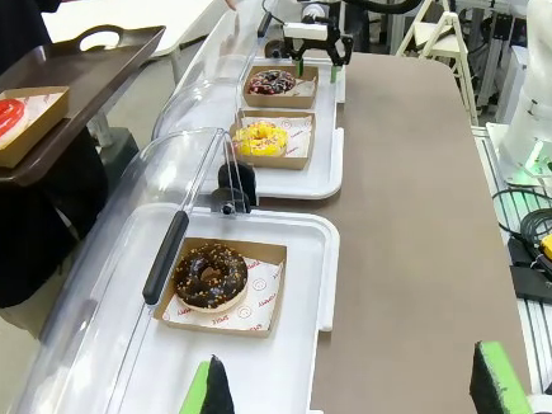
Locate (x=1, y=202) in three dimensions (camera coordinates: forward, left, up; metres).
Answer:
(0.556, 0.377, 0.010)

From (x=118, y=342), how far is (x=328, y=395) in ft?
0.805

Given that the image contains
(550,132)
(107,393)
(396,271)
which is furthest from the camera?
(550,132)

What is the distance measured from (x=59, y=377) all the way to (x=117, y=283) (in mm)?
148

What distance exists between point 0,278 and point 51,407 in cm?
27.2

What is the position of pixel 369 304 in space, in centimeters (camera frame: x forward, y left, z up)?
(58.5, -12.3, -12.7)

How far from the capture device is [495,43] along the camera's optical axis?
2240 millimetres

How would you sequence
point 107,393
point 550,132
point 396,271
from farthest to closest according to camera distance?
point 550,132 > point 396,271 > point 107,393

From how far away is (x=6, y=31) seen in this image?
1.781 feet

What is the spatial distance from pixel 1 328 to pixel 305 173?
1415mm

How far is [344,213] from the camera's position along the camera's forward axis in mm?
721

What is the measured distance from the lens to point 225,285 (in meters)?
0.548

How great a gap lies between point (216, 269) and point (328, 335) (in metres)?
0.160

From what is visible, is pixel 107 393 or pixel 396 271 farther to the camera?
pixel 396 271

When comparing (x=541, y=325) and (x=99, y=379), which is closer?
(x=99, y=379)

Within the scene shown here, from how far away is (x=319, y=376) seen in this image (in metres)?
0.497

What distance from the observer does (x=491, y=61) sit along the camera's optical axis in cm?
231.1

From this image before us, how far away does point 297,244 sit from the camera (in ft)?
2.117

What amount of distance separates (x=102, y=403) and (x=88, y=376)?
1.50 inches

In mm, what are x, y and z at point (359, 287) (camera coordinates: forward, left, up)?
(607, -113, -108)

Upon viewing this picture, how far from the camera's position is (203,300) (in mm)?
536

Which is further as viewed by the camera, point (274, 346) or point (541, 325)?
point (541, 325)

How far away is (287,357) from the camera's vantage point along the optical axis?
50.8 cm
